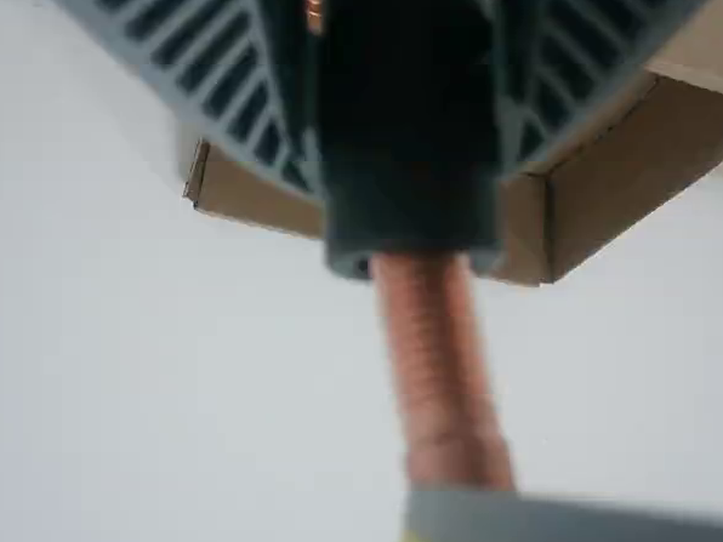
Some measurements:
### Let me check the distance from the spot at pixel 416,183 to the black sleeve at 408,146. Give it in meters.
0.005 meters

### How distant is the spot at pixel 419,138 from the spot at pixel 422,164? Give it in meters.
0.004 meters

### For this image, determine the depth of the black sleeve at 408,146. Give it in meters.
0.077 meters

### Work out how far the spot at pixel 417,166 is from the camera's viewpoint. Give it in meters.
0.076 meters

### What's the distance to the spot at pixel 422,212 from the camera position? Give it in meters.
0.076 meters

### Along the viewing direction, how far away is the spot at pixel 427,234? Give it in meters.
0.076 meters

